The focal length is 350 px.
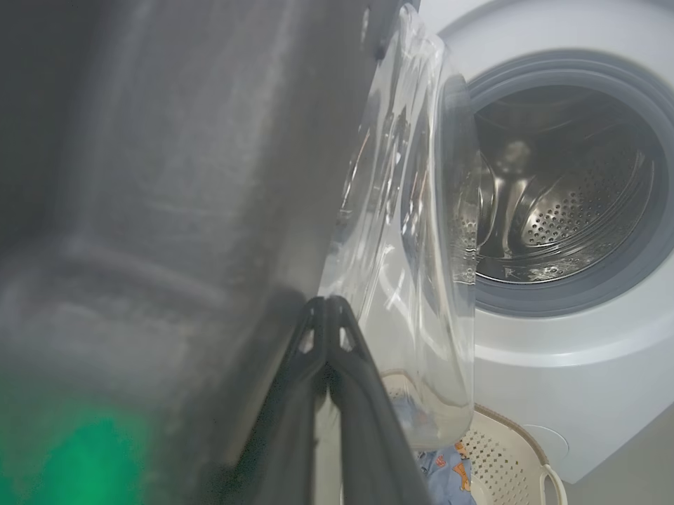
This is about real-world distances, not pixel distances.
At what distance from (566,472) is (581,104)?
0.569m

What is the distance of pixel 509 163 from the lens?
43.0 cm

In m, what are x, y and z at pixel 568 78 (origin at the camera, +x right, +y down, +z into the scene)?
(0.234, -0.176, 0.343)

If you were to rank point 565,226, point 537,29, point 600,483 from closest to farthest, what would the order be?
1. point 537,29
2. point 565,226
3. point 600,483

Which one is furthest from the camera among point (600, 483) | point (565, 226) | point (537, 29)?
point (600, 483)

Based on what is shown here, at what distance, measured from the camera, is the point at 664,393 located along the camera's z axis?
1.453 feet

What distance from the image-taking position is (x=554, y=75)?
34.6cm

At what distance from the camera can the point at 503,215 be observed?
46.5 centimetres

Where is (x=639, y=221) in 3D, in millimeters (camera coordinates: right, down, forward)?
(346, -36, 392)

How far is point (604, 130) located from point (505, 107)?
4.15 inches

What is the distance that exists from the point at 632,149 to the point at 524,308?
0.757 feet

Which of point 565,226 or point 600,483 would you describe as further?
point 600,483

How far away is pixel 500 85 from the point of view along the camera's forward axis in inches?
14.49

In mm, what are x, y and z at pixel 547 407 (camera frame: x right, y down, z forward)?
(314, 234, 520)

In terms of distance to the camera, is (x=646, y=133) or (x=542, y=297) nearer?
(x=646, y=133)

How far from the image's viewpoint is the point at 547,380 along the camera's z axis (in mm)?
498

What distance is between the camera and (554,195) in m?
0.431

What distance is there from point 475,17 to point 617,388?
49.9cm

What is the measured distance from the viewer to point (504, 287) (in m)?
0.489

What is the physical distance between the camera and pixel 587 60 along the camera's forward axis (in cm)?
33.0

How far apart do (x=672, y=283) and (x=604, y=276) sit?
2.70 inches

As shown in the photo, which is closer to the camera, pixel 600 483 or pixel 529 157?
pixel 529 157

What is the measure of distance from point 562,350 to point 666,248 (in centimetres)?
18.4
